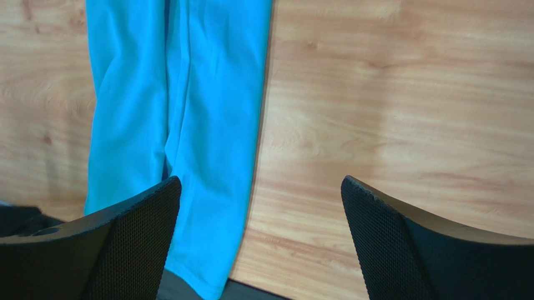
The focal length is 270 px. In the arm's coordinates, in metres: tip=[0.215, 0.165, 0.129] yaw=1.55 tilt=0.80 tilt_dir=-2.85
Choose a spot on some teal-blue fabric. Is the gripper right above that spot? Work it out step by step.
Teal-blue fabric: at (178, 49)
Where the gripper would land: (301, 151)
Gap right in the picture ≈ -0.127 m
Gap up in the picture ≈ 0.103 m
Picture right, in the arm's axes = (cos(yaw), sin(yaw)) = (cos(1.55), sin(1.55)) = (0.021, 1.000)
Picture up, in the arm's axes = (-sin(yaw), cos(yaw)) = (-1.000, 0.021)
Move = gap right × picture right + gap up × picture up = -0.127 × (0.021, 1.000) + 0.103 × (-1.000, 0.021) = (-0.106, -0.125) m
Target = tip + move = (0.215, 0.165) + (-0.106, -0.125) = (0.109, 0.040) m
Distance to move = √((-0.106)² + (-0.125)²) = 0.164 m
Lined up (within 0.02 m)? 0.164 ≥ 0.02, so no
